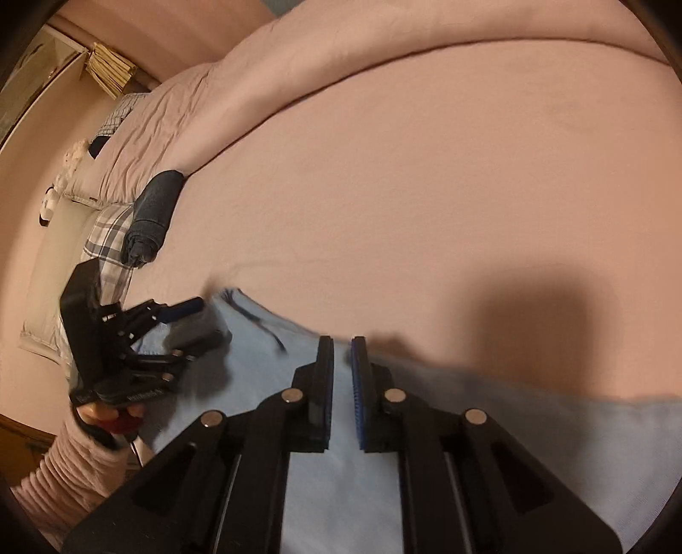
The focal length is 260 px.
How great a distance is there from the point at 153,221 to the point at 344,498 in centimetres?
57.9

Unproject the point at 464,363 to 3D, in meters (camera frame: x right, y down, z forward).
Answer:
(0.060, 0.042, 0.114)

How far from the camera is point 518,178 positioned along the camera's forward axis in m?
0.122

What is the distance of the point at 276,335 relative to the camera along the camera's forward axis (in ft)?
0.588

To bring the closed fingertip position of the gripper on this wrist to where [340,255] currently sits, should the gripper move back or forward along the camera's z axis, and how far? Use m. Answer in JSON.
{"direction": "forward", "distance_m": 0.049}

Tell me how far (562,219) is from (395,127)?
0.490 ft

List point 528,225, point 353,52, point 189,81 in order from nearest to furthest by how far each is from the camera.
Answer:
1. point 528,225
2. point 353,52
3. point 189,81

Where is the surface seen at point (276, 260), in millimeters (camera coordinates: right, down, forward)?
(-54, -15, 215)

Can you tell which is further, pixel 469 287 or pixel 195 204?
pixel 195 204

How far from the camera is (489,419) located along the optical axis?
6.2cm

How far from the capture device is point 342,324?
0.526 ft

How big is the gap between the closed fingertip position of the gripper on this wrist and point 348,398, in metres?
0.032

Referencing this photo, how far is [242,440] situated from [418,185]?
16.8cm

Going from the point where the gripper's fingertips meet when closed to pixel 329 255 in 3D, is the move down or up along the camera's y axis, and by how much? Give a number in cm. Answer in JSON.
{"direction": "up", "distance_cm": 5.2}

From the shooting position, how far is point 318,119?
26.2 cm

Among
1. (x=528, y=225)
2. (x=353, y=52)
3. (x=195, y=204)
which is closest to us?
(x=528, y=225)

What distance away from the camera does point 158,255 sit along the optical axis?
1.439 ft

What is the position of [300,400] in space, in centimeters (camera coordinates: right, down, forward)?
(-1.3, 3.9, 7.7)

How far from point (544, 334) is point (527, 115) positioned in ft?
0.497

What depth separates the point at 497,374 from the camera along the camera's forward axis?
10.2cm

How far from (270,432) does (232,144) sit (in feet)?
1.591

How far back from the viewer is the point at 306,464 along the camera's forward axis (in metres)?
0.132

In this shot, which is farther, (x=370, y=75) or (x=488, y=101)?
(x=370, y=75)

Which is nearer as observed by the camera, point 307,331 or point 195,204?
point 307,331

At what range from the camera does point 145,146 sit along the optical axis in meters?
0.652

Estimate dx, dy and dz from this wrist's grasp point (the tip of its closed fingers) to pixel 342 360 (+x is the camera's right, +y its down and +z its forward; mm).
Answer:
(0, 12, 19)

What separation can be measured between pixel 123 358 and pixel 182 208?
1.303 feet
